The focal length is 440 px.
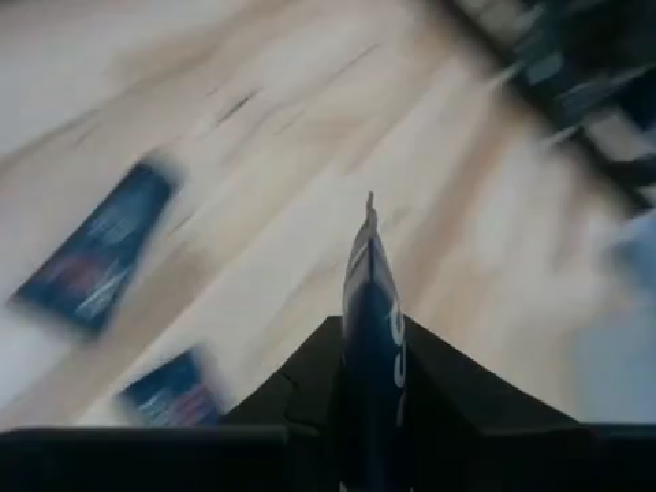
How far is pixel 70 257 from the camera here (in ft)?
0.739

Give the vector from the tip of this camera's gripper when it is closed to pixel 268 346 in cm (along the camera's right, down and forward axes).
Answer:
(-4.7, 4.1, 16.0)

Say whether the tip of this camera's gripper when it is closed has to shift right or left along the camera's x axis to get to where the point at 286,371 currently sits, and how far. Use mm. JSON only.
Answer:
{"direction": "left", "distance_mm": 18}

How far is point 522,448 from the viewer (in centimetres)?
4.6

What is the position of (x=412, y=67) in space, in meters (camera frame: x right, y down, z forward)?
(0.090, -0.191, 0.474)

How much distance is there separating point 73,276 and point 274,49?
25.5 cm

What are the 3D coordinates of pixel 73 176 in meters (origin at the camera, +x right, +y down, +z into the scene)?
(-0.147, -0.040, 0.254)

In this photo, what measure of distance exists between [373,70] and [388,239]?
0.188m

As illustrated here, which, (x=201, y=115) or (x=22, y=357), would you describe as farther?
(x=201, y=115)

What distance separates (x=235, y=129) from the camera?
32.5cm

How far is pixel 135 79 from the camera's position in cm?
30.1

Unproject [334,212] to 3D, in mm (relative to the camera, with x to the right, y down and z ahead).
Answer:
(5, -25, 338)

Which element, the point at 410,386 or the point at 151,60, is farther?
the point at 151,60

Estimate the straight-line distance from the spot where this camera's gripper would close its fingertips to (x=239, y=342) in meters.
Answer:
0.169

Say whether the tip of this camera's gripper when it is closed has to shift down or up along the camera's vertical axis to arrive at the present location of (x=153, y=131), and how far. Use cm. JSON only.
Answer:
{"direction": "up", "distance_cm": 9.5}

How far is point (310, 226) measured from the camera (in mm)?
323

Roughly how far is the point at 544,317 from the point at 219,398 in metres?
0.311

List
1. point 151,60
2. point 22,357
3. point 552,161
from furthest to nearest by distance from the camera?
point 552,161
point 151,60
point 22,357

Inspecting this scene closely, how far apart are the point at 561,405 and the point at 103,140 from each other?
0.405m

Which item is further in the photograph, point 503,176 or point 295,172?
point 503,176

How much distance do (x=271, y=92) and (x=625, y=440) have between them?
0.359 m

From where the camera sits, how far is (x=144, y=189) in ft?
0.805

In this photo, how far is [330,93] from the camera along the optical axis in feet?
1.286

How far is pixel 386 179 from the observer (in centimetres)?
38.1

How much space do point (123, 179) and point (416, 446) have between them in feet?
0.724

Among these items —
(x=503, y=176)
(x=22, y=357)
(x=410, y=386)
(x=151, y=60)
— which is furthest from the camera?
(x=503, y=176)

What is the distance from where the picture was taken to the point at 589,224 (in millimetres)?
523
